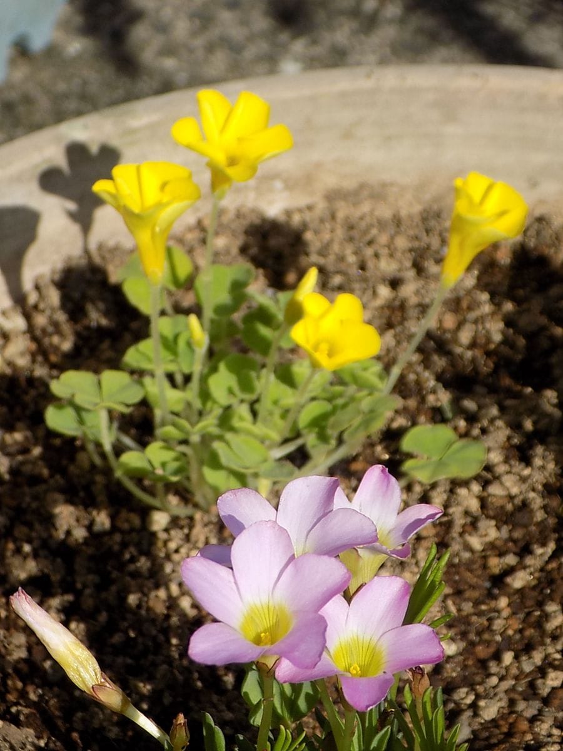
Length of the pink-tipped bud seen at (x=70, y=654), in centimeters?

3.0 centimeters

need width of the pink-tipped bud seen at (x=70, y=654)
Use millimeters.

6 millimeters

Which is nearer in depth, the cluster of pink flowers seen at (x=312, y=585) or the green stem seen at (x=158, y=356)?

the cluster of pink flowers

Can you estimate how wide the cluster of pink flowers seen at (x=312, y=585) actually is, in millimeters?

46 millimeters

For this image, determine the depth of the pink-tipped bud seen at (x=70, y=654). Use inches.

9.8 inches

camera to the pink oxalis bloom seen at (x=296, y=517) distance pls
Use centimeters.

24.3 centimeters

